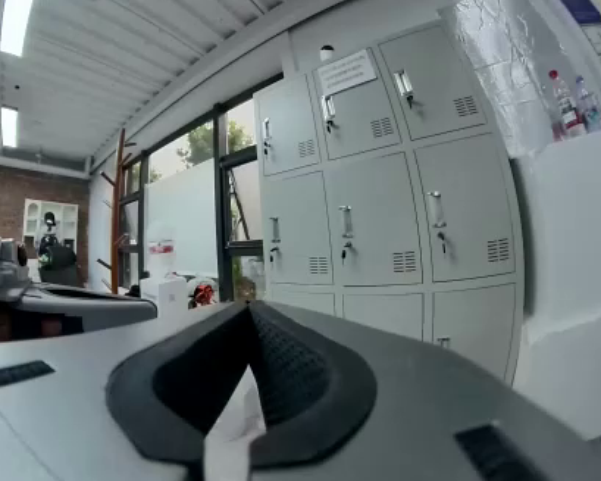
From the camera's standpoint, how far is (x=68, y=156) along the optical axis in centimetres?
253.6

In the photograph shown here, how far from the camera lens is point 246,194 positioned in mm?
1967

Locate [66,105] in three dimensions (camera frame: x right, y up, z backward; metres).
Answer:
(-2.800, 1.533, -1.414)

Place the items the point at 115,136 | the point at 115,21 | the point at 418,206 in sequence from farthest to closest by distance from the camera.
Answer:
1. the point at 115,136
2. the point at 115,21
3. the point at 418,206

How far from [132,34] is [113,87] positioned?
0.840 metres

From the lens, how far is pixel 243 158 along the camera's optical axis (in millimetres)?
1829

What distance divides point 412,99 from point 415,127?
97 millimetres

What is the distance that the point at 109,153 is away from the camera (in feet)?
8.552

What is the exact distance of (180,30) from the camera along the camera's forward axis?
113.2 cm

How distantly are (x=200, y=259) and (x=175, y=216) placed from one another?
26.67 inches

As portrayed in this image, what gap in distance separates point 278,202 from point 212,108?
6.194ft

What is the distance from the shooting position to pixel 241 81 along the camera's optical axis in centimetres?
168.0

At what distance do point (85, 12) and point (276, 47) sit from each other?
162.4 centimetres

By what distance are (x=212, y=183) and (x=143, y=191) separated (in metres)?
1.527

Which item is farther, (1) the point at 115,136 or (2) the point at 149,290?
(1) the point at 115,136

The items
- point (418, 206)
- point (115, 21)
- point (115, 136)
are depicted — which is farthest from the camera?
point (115, 136)

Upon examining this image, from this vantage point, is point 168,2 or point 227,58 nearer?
point 168,2

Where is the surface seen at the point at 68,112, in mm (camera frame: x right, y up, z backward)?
(-2932, 1520, -1539)

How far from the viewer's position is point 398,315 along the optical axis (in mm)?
726

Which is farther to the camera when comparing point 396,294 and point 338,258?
point 338,258

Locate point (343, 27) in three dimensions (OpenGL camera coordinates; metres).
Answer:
(0.376, 1.398, -1.101)

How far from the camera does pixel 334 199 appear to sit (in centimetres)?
79.6

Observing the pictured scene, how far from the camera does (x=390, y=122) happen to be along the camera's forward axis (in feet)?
2.261
